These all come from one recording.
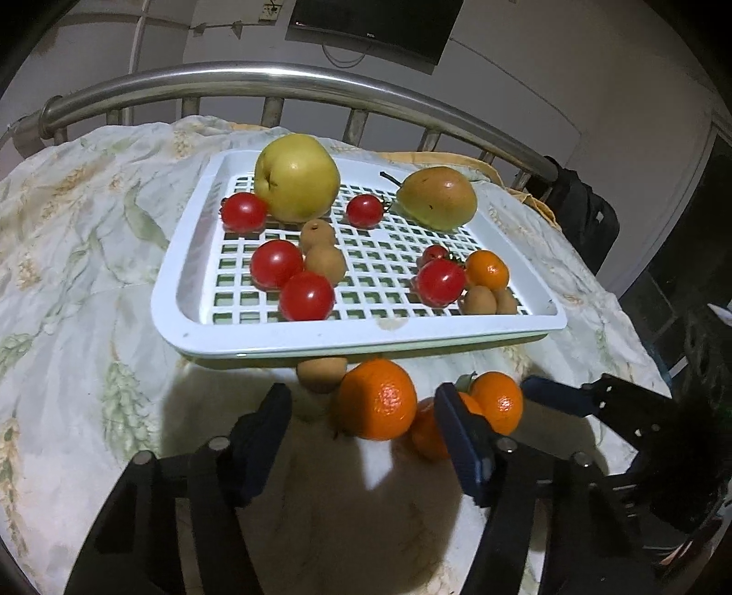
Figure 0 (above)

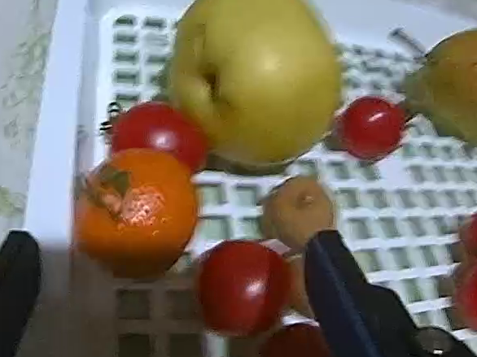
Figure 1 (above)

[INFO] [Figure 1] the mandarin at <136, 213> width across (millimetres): 36
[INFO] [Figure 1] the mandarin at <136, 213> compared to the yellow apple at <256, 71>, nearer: mandarin
